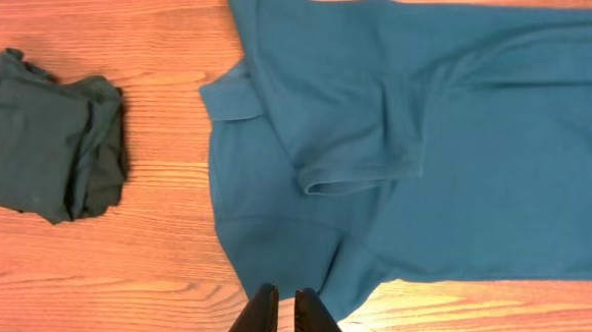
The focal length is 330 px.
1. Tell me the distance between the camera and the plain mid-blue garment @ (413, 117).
Approx. 0.423 m.
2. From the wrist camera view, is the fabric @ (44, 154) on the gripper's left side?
Yes.
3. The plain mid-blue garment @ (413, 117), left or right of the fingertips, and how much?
0.159 m right.
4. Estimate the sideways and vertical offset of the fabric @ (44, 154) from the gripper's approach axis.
0.286 m left / 0.066 m down.
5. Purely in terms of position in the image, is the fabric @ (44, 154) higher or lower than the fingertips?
Higher.
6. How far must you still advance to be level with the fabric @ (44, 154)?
Approx. 0.288 m.
